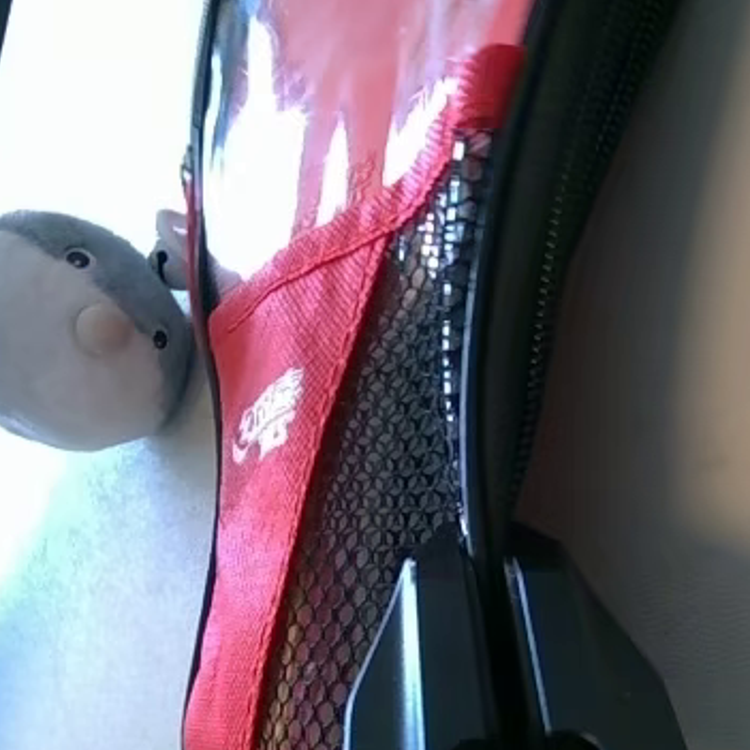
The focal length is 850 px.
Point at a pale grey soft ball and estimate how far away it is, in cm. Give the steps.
Position in the image: (56, 336)
Edge pixels: (28, 439), (94, 225)
Size in the image = sqrt((94 - 28)**2 + (439 - 225)**2) = 224 px
Real size ~ 7.0 cm
Distance from the camera = focal length * real size / size in the image = 850 * 7.0 / 224 = 26.6 cm
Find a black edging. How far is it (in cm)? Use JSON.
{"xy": [505, 419], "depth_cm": 12.3}
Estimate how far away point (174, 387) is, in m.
0.275
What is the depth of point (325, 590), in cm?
14.1
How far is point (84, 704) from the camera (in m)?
0.300
